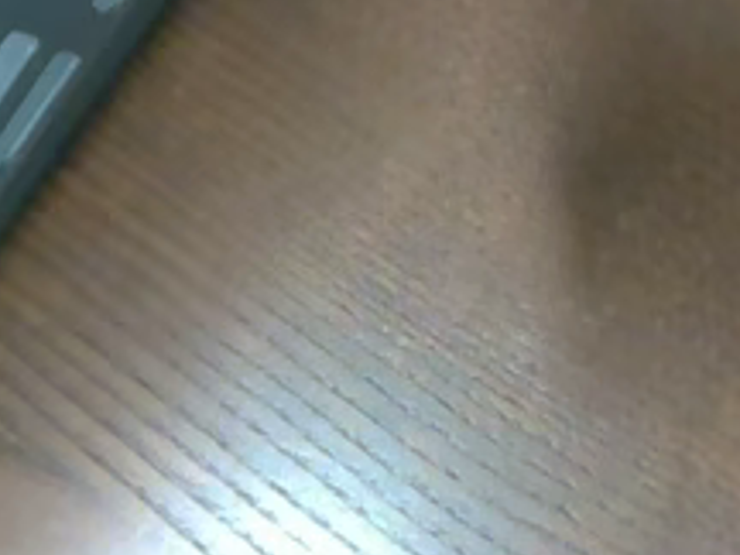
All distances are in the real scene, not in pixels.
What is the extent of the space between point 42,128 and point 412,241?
0.273ft

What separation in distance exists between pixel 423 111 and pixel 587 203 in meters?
0.043

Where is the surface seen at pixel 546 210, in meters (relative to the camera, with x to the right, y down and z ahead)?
(0.040, -0.015, 0.252)

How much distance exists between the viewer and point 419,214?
0.840ft

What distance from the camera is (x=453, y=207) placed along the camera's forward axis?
255mm

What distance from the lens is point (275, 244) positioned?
26.1 cm

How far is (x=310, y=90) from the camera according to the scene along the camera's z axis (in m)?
0.261

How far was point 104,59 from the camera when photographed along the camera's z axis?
244 millimetres

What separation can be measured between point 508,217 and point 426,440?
5.4 centimetres

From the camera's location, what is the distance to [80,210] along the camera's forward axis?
269 mm

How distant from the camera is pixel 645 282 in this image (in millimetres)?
248

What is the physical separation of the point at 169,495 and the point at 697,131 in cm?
14.8

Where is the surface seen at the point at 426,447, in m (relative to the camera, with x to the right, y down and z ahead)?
(0.013, 0.039, 0.254)

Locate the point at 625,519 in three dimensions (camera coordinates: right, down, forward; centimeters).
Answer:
(5.8, 5.4, 24.7)

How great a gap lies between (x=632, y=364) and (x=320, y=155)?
0.086 metres

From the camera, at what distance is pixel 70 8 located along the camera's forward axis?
0.202m

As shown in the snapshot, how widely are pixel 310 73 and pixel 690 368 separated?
110mm

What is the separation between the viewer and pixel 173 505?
264mm
